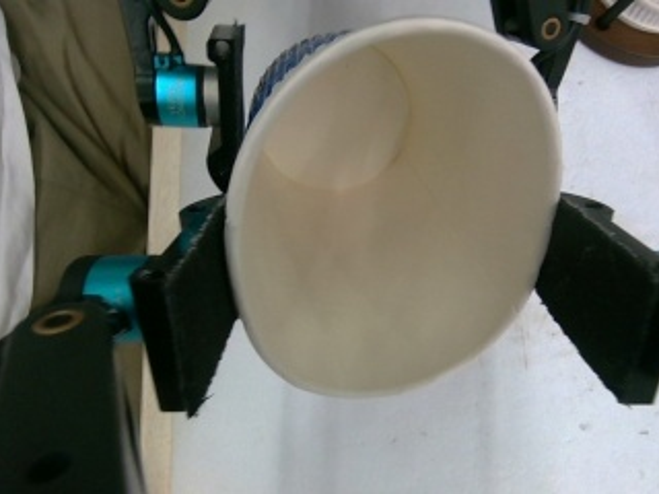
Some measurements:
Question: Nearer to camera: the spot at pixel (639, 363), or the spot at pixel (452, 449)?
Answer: spot at pixel (639, 363)

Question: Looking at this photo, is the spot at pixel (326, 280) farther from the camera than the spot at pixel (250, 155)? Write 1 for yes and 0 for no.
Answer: 1

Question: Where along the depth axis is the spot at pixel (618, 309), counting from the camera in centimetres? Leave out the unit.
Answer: 7.9

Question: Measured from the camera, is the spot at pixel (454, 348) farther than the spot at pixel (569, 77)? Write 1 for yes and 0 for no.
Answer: 0

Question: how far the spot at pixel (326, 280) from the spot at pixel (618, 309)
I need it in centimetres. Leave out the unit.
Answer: 7.1

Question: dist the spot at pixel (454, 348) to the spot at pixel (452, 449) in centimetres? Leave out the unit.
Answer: 11.6

